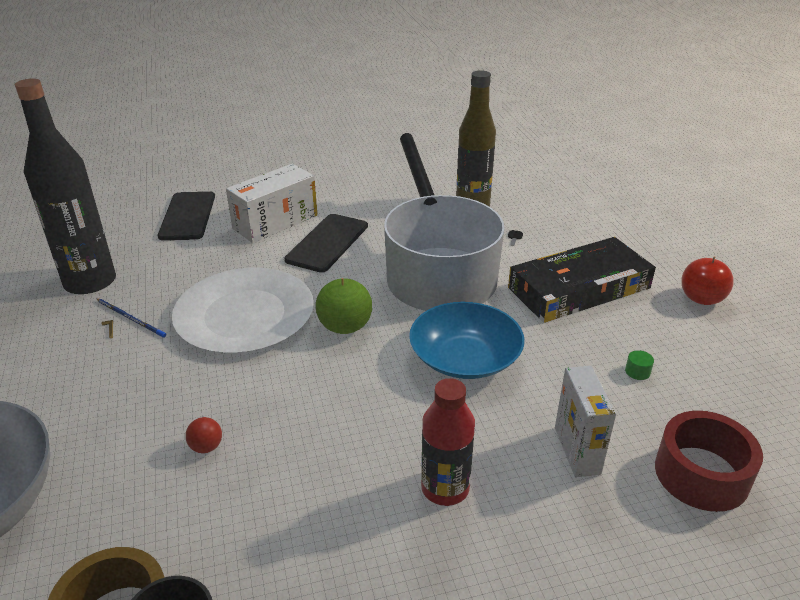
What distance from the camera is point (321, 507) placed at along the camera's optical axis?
76.3 centimetres

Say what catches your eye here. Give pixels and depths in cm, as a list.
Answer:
- pot (441, 236): 114.3 cm
- phone (187, 216): 122.9 cm

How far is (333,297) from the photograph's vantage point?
950 mm

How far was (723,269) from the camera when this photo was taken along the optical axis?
3.303 feet

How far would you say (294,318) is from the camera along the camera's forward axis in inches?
39.40

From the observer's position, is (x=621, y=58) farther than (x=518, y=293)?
Yes

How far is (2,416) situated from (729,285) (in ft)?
3.03

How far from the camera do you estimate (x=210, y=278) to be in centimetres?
107.2

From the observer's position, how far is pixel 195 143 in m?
1.48

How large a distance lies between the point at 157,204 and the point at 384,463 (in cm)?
71.1

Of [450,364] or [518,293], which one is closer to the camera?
[450,364]

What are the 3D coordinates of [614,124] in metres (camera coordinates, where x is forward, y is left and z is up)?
(1.547, -0.453, 0.371)

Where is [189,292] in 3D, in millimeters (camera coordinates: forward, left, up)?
(1045, 301, 11)

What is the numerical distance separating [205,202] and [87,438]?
0.54 metres

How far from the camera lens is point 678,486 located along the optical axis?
762 mm

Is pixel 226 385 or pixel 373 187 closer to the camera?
pixel 226 385

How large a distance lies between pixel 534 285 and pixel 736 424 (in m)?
0.32

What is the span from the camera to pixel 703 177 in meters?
1.35
